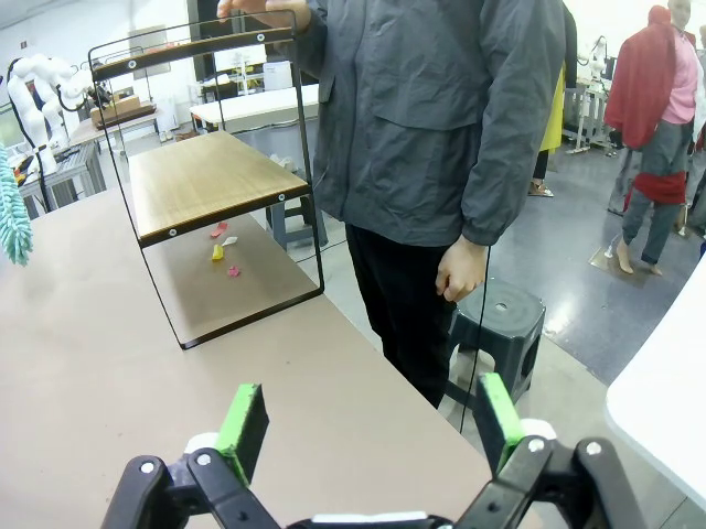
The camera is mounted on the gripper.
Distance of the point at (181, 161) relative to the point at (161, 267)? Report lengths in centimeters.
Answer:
approx. 18.3cm
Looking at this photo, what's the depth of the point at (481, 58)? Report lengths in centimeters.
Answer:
approx. 48.1cm
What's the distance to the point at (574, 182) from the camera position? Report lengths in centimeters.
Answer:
approx. 294.0cm
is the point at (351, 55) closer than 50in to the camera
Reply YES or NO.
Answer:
YES
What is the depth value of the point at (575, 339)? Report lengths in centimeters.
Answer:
approx. 152.9cm
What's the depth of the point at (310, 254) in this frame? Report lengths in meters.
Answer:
approx. 2.292m
